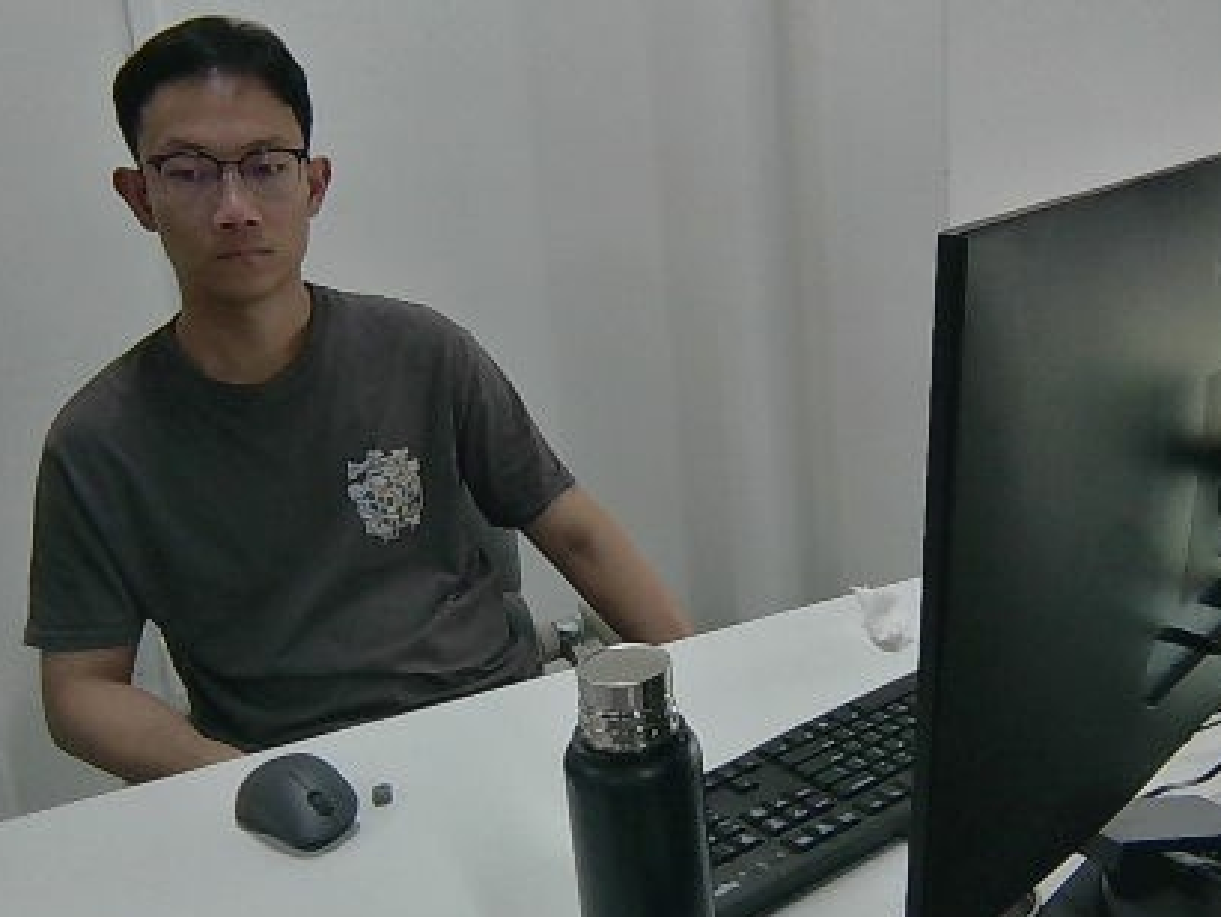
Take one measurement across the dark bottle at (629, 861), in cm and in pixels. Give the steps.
Physical size: about 6.6 cm
Edge pixels: (575, 868), (705, 853)
Size in pixels = sqrt((705 - 575)^2 + (868 - 853)^2) = 131 px
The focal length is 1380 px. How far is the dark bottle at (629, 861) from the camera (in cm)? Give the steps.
Depth = focal length * physical size / size in pixels = 1380 * 6.6 / 131 = 69.5 cm
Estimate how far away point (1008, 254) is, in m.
0.504
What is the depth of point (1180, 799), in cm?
87.1
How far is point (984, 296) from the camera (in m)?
0.497
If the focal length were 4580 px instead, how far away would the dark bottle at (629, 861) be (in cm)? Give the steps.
Depth = focal length * physical size / size in pixels = 4580 * 6.6 / 131 = 230.7 cm
